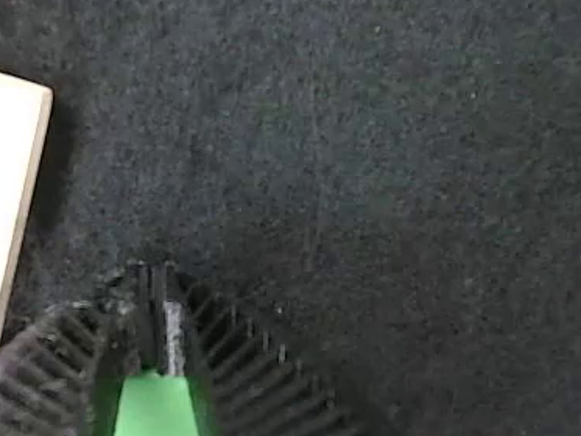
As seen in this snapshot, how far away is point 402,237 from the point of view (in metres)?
0.12

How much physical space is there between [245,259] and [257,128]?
22mm

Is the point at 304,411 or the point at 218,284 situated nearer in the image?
the point at 304,411

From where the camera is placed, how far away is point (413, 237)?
122 mm

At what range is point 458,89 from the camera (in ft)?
0.38

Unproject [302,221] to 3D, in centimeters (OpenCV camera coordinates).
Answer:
(0.2, 0.1, 11.9)

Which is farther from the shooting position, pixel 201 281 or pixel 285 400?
pixel 201 281

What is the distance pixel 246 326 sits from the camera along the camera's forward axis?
0.355ft

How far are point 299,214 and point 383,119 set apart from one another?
0.81 inches

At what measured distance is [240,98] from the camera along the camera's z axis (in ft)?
0.37

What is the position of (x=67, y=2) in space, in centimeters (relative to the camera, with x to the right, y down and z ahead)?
(-3.4, -3.3, 10.5)

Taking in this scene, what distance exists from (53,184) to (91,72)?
19mm

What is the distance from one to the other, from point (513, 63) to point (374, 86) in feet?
0.07

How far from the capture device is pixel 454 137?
11.9 cm

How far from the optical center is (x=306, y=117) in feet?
0.38

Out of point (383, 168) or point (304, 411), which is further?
point (383, 168)

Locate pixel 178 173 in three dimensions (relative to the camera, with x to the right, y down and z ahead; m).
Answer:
(-0.018, -0.007, 0.114)

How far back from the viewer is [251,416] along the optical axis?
0.301 ft

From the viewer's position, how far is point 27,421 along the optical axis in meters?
0.09

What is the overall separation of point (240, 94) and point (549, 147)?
0.05 meters
